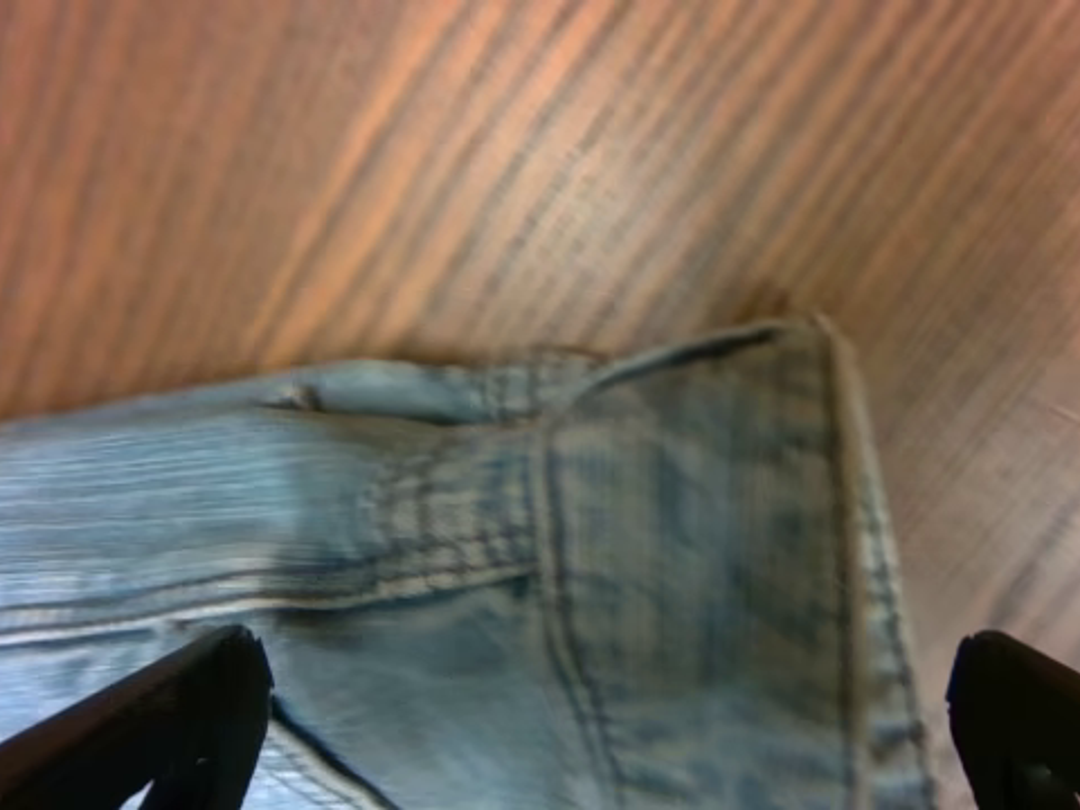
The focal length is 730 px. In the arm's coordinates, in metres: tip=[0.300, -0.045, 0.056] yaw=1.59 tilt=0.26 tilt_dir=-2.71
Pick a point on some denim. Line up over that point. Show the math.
Denim: pixel (547, 552)
Spot straight below the gripper: (637, 521)
Error right in the image ≈ -0.018 m
Error up in the image ≈ -0.008 m
Image right, in the arm's axes = (cos(yaw), sin(yaw)) = (cos(1.59), sin(1.59)) = (-0.019, 1.000)
Image up, in the arm's axes = (-sin(yaw), cos(yaw)) = (-1.000, -0.019)
Move = error right · image right + error up · image up = -0.018 · (-0.019, 1.000) + (-0.008) · (-1.000, -0.019) = (0.008, -0.018) m
New position = tip + move = (0.300, -0.045) + (0.008, -0.018) = (0.308, -0.063) m
Distance to move = √(0.008² + (-0.018)²) = 0.01970 m
Lined up already (within 0.02 m)? 0.01970 < 0.02, so yes
